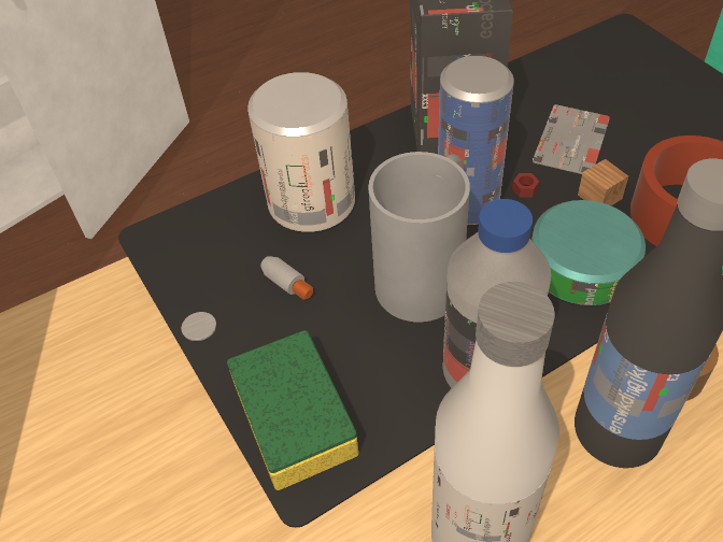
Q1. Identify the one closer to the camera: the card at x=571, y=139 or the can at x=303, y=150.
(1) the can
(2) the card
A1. (1) the can

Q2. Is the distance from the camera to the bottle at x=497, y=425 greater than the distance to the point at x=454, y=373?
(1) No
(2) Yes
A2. (1) No

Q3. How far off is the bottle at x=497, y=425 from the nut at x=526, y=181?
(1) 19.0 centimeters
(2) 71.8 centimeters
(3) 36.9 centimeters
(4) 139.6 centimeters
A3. (3) 36.9 centimeters

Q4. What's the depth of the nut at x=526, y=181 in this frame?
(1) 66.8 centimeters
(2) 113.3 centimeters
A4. (1) 66.8 centimeters

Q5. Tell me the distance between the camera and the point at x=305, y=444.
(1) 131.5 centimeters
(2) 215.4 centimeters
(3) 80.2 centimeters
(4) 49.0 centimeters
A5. (4) 49.0 centimeters

